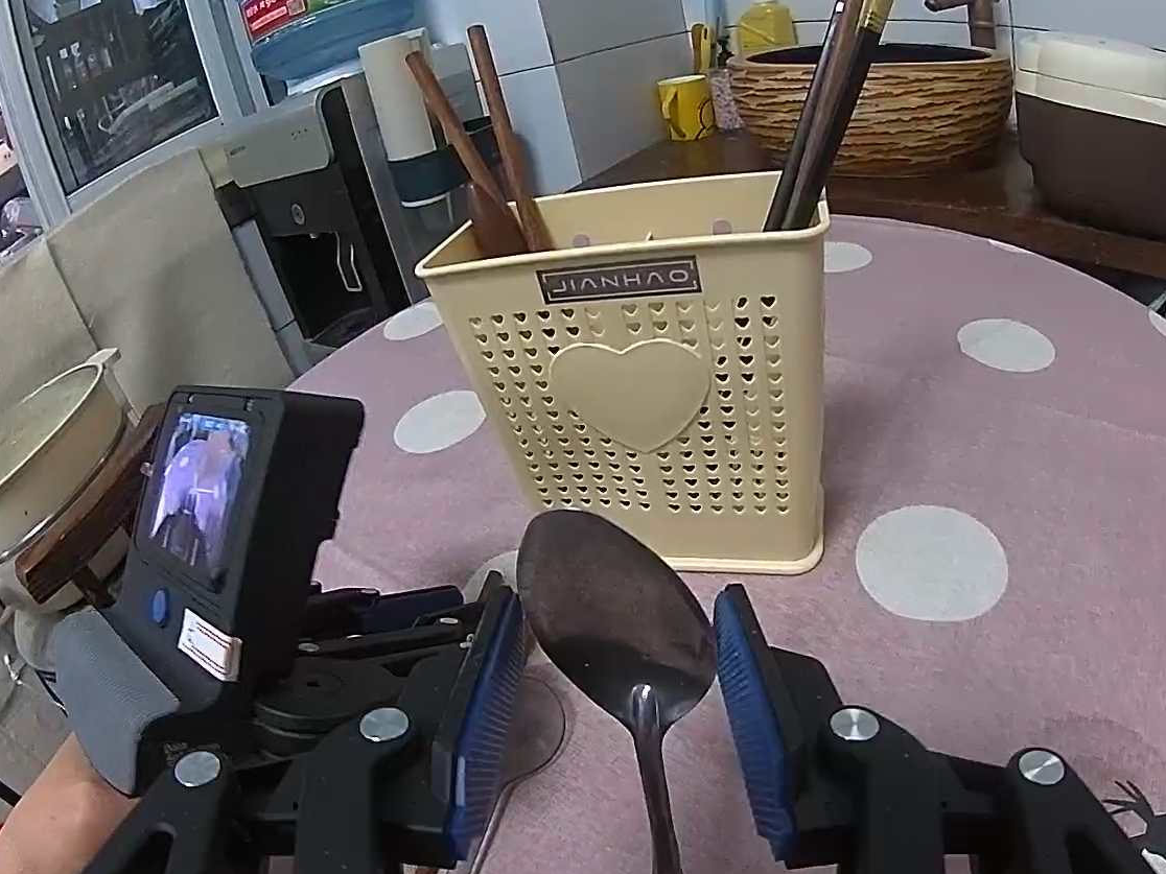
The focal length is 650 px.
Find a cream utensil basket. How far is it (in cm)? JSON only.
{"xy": [643, 367], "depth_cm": 22.0}
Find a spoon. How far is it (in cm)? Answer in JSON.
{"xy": [625, 650], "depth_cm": 13.6}
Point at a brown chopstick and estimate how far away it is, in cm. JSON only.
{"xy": [520, 187], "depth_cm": 25.5}
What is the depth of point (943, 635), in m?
0.228
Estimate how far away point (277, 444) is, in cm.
14.4
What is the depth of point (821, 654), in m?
0.238
